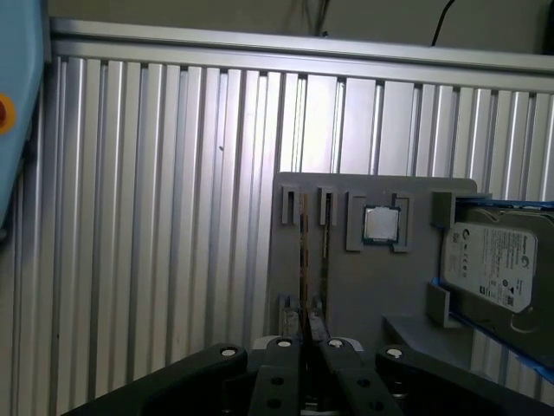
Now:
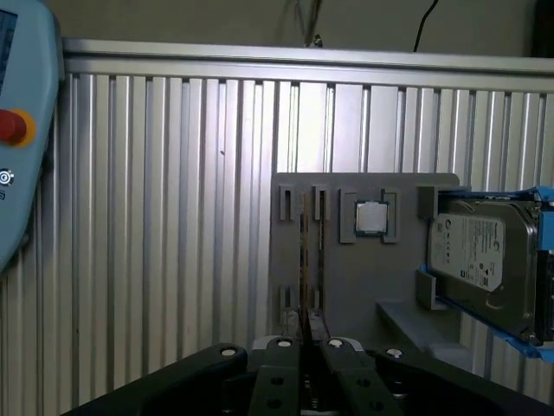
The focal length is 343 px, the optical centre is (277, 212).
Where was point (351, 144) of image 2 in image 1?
[361, 143]
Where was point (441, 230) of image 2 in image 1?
[458, 240]
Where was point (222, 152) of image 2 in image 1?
[221, 147]
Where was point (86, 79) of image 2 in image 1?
[75, 63]
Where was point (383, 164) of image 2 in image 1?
[395, 166]
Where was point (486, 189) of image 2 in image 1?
[506, 198]
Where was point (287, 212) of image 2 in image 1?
[290, 215]
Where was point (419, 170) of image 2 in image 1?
[434, 174]
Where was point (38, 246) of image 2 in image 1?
[18, 243]
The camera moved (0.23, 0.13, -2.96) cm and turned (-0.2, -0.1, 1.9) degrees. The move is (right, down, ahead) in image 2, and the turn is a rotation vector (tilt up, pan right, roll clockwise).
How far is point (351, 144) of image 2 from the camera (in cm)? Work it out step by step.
Match in image 1: (361, 143)
Lens distortion: small
Without the rotation = (361, 143) rotated by (0.2, 0.1, -1.9) degrees = (359, 139)
Parallax in x = 359 - 351 = 8 px, too small to triangulate
Depth by eye: about 37.2 cm
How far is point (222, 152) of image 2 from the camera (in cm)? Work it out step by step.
Match in image 1: (221, 147)
Lens distortion: small
Without the rotation = (221, 147) rotated by (0.2, 0.1, -1.9) degrees = (219, 148)
Parallax in y = 148 - 152 = -4 px, too small to triangulate
Depth by eye: about 37.0 cm
